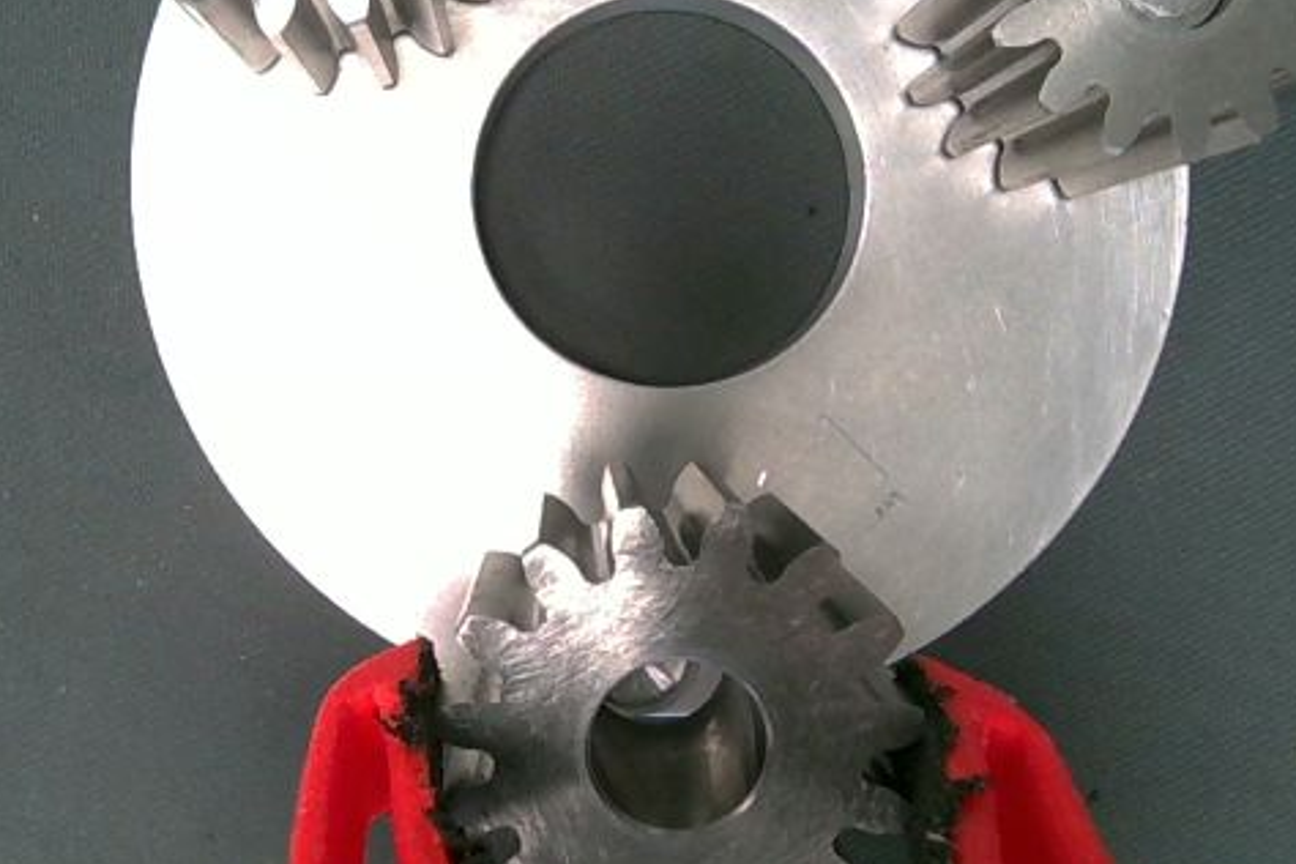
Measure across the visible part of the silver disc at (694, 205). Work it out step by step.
Actual size ≈ 13.5 cm
Edge pixels: (135, 205), (1185, 205)
Size in pixels = 1185 - 135 = 1050 px
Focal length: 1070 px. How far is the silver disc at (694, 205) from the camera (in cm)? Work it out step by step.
Depth = focal length · actual size / size in pixels = 1070 · 13.5 / 1050 = 13.8 cm
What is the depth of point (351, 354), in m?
0.135
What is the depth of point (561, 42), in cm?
13.7
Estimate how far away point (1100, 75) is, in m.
0.109
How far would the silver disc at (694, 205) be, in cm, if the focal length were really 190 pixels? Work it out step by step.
Depth = focal length · actual size / size in pixels = 190 · 13.5 / 1050 = 2.4 cm
